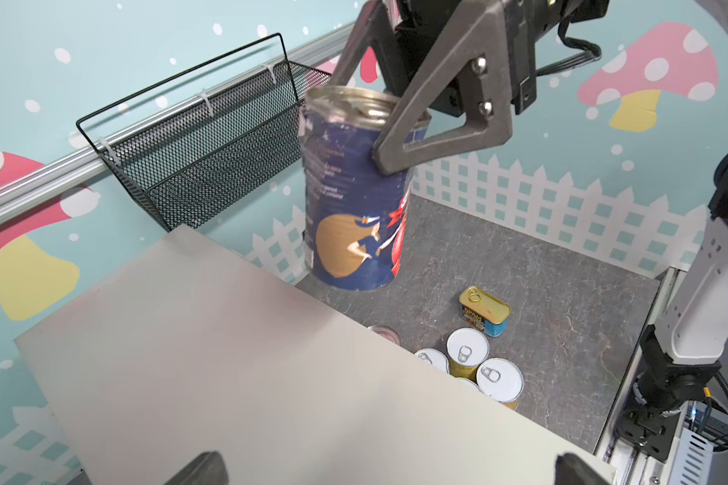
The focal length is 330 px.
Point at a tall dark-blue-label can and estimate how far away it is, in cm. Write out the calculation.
Pixel: (358, 200)
Edges: (306, 190), (409, 184)
Size in pixels = sqrt((409 - 306)^2 + (190 - 184)^2) = 103 px
True size: about 6.1 cm
Depth = focal length * true size / size in pixels = 330 * 6.1 / 103 = 19.5 cm
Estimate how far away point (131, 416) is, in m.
0.28
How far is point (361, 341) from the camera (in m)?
0.29
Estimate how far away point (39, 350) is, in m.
0.34
